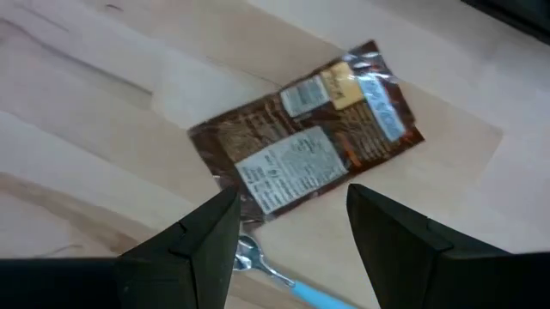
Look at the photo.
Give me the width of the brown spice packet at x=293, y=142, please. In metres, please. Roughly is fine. Around 0.07 metres.
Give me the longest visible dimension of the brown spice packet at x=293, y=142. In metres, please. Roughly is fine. Around 0.13 metres.
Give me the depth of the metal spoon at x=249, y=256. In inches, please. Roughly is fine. Around 8 inches.
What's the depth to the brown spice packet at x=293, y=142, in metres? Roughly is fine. Around 0.17 metres.
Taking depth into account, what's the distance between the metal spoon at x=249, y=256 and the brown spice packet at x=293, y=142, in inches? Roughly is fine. Around 3 inches.
